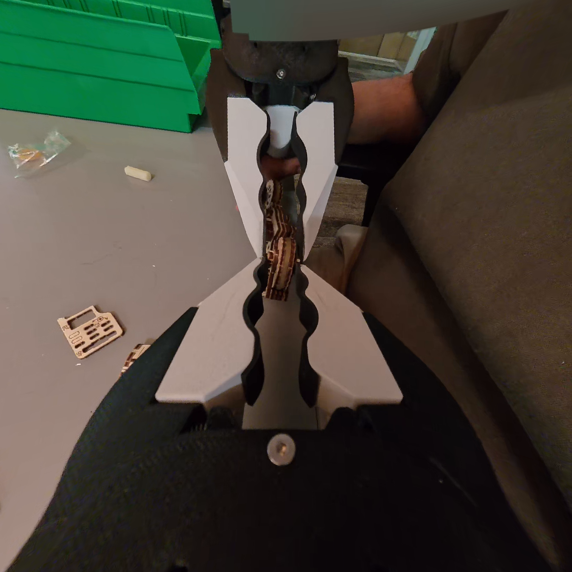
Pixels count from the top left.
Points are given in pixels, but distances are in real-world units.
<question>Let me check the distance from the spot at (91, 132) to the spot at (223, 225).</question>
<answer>About 22.6cm, straight-line.</answer>
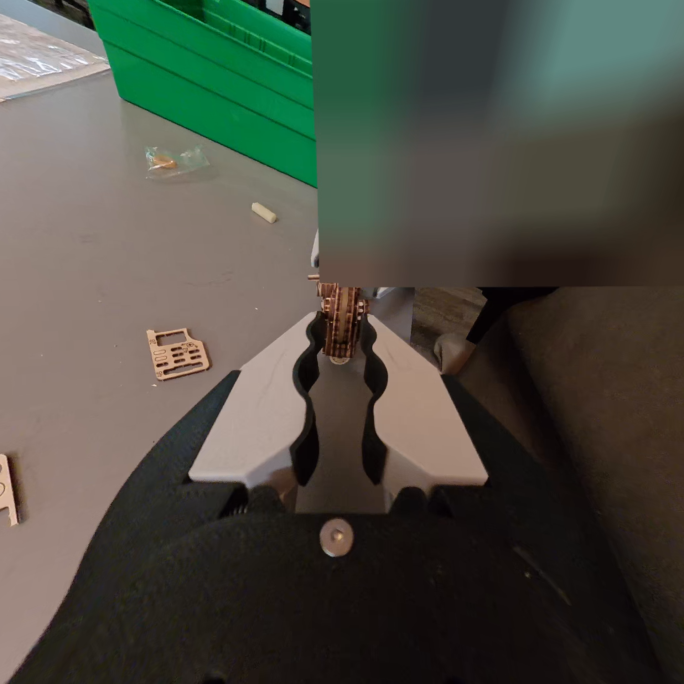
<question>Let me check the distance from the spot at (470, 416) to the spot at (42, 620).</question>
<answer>About 16.7cm, straight-line.</answer>
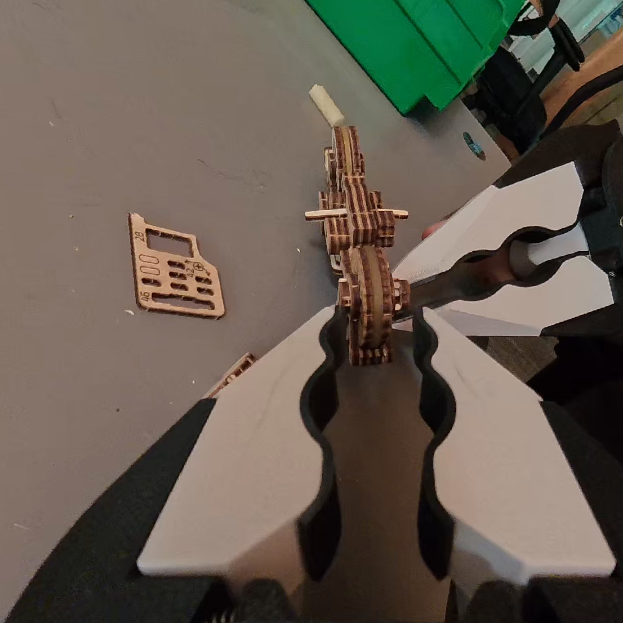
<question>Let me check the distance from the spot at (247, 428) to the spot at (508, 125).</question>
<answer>About 211.8cm, straight-line.</answer>
